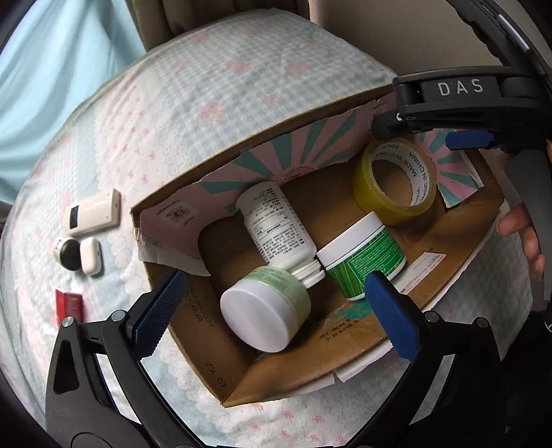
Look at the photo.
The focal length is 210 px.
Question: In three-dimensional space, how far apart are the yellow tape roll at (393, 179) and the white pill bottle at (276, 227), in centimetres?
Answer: Roughly 16.3 centimetres in a straight line.

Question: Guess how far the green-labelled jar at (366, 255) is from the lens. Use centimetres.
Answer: It's 15.4 centimetres away.

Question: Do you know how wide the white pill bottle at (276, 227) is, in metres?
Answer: Just about 0.046 metres.

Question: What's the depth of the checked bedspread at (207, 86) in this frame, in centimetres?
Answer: Depth: 30.9 centimetres.

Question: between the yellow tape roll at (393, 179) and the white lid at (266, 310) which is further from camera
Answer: The yellow tape roll is further away.

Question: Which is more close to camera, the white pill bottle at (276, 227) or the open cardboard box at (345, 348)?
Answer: The open cardboard box is the nearer one.

